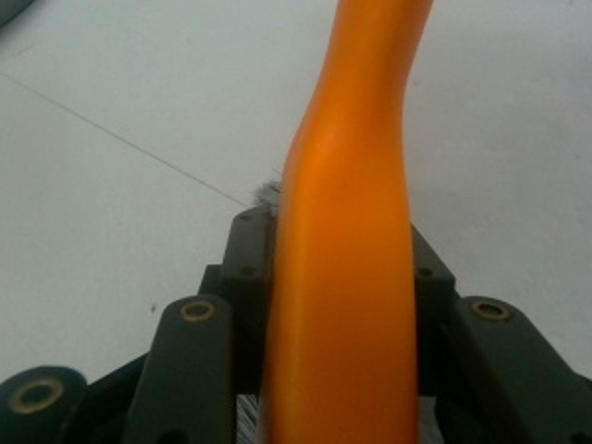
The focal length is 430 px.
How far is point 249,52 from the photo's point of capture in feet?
0.561

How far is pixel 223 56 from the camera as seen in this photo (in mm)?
176

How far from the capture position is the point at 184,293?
14.8cm

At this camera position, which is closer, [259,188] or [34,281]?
[259,188]

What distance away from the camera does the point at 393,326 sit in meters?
0.072

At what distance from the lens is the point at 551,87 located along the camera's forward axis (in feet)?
0.396

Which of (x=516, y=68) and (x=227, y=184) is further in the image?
(x=227, y=184)

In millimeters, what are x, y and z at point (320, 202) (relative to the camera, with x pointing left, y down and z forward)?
(-4, -4, 79)

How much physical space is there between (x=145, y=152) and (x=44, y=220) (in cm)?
6.0

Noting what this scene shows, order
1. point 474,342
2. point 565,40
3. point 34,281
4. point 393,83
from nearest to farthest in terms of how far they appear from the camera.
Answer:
1. point 474,342
2. point 393,83
3. point 565,40
4. point 34,281

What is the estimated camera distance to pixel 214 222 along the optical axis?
0.152 metres

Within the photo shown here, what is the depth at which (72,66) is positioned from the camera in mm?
221

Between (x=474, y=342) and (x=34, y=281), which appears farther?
(x=34, y=281)

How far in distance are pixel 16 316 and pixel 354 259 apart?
0.168 meters

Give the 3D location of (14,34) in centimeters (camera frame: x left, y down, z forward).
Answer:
(17.5, -11.7, 25.8)

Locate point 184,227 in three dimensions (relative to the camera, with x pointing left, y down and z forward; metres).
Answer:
(0.041, 0.002, 0.156)

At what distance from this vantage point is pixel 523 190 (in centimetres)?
11.5

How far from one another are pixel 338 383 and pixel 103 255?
132 millimetres

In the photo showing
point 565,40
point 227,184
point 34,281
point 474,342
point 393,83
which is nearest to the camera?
point 474,342

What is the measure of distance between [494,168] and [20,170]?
21.4cm

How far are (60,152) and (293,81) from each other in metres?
0.121

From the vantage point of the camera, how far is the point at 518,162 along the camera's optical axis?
0.387ft
